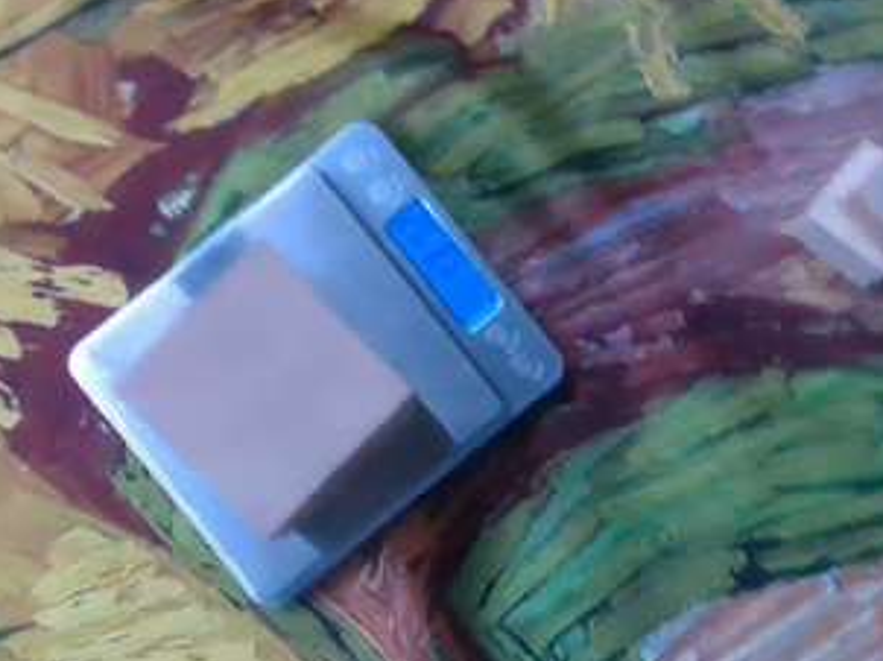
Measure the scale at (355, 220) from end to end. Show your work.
Actual size ≈ 12.5 cm
Opposite edges: (165, 487), (470, 241)
Size in pixels = √((470 - 165)² + (487 - 241)²) = 392 px
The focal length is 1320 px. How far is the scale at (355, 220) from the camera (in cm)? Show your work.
Distance from the camera = focal length · actual size / size in pixels = 1320 · 12.5 / 392 = 42.1 cm
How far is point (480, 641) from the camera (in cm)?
43.0
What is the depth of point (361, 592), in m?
0.430
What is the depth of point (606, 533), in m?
0.431
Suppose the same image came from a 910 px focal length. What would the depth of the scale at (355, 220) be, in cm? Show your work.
Distance from the camera = focal length · actual size / size in pixels = 910 · 12.5 / 392 = 29.0 cm
